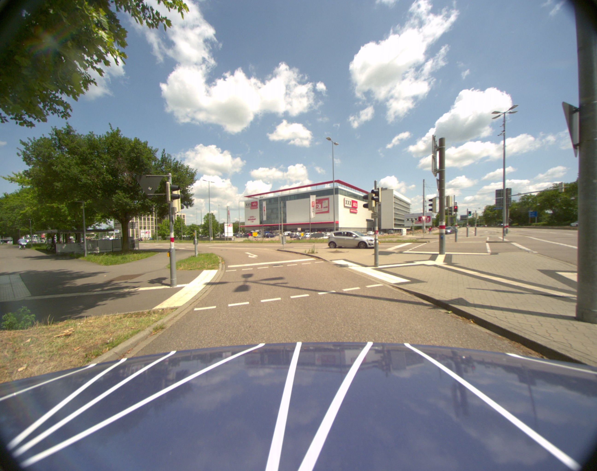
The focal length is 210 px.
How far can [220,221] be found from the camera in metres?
75.6

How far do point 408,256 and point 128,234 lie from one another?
24955 millimetres

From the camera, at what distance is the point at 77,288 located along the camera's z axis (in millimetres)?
7560

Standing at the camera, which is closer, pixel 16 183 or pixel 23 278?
pixel 23 278

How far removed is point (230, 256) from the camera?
16.9 meters

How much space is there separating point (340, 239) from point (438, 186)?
7708 millimetres

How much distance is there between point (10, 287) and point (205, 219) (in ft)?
231

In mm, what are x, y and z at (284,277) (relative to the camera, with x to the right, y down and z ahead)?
(-579, 1529, 8010)

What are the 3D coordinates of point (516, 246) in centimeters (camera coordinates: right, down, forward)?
(1477, 61, 1424)

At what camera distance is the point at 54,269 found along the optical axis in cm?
1225

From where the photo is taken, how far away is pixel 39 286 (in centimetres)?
802

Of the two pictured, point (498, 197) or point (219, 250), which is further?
point (498, 197)

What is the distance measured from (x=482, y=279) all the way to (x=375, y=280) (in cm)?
320

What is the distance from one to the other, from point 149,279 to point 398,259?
38.6 feet

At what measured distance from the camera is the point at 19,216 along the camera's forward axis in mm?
36053

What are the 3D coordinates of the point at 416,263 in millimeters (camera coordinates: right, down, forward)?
(5574, 1212, 10040)

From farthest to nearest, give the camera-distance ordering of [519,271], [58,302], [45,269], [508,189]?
[508,189] → [45,269] → [519,271] → [58,302]

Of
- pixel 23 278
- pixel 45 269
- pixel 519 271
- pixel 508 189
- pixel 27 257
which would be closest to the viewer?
pixel 519 271

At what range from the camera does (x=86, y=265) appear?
1363 cm

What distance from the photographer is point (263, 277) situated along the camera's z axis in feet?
27.3

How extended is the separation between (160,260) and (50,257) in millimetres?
14642

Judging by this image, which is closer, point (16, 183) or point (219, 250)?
point (219, 250)

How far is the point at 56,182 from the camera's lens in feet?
52.2
